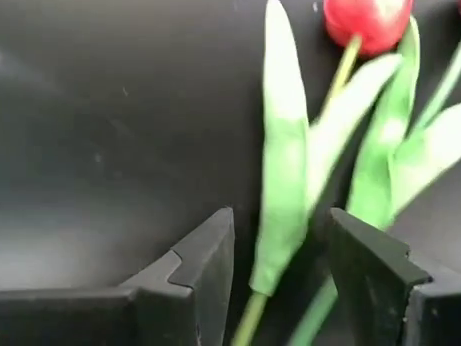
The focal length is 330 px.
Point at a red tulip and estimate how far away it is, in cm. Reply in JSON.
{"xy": [368, 14], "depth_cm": 10.9}
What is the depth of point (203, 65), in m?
0.13
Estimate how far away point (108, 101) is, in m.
0.13
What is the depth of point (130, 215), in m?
0.12
